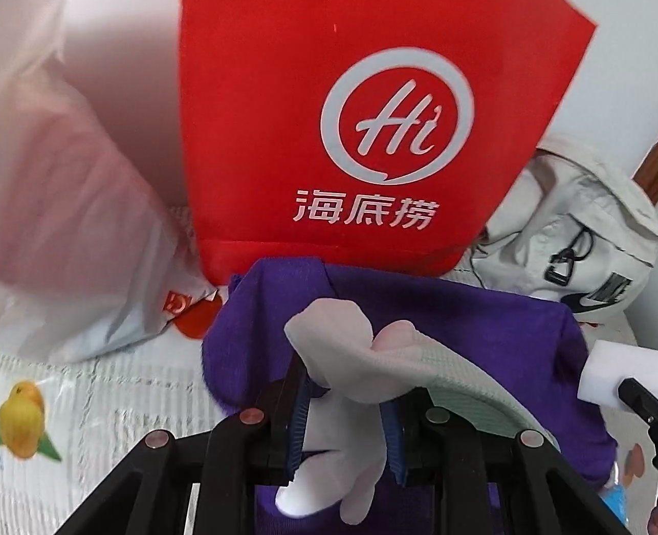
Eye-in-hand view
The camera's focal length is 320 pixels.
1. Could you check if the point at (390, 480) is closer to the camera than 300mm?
yes
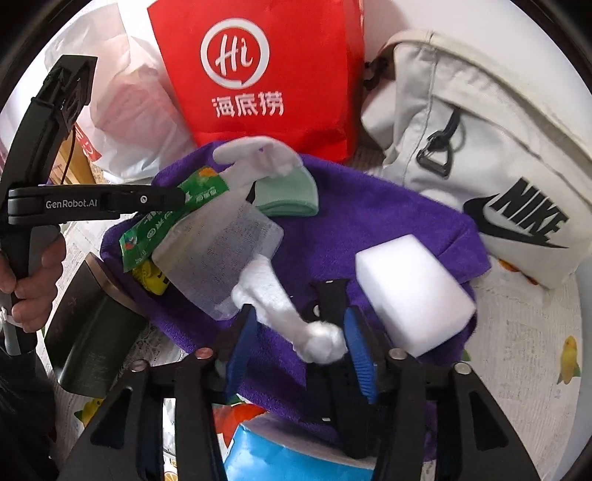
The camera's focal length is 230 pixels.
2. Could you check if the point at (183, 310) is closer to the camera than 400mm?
yes
